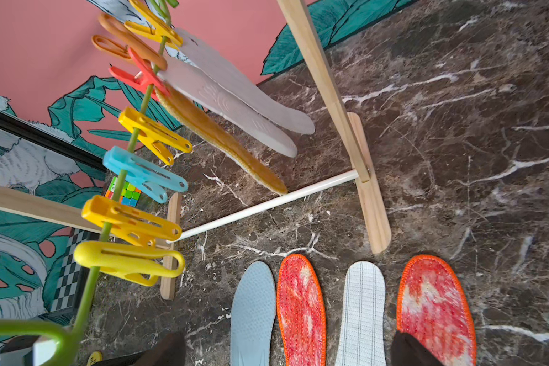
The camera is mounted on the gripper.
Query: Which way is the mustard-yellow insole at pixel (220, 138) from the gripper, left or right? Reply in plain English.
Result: My answer: left.
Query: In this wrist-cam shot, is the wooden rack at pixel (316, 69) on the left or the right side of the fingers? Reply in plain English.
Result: Right, I think.
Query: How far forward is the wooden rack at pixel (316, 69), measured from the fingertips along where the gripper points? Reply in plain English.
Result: 14.7 centimeters ahead.
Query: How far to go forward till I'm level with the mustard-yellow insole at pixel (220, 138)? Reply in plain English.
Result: Still 21.4 centimeters.
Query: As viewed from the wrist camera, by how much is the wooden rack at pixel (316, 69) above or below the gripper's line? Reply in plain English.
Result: Approximately 9.4 centimeters up.
